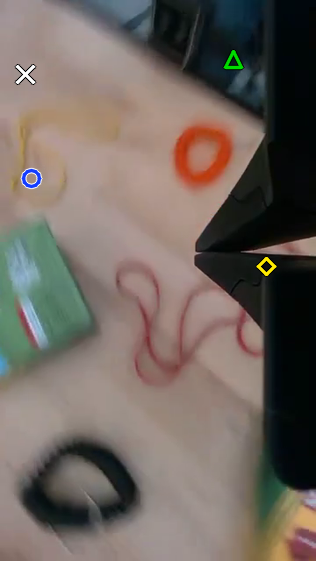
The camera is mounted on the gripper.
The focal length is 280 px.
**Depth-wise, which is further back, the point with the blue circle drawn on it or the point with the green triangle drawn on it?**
The point with the green triangle drawn on it is further.

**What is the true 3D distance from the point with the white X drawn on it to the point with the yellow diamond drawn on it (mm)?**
Best guess: 287mm.

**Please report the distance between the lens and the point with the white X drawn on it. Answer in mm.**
It's roughly 240mm from the lens.

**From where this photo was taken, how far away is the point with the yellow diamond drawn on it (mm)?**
The camera is 56mm from the point with the yellow diamond drawn on it.

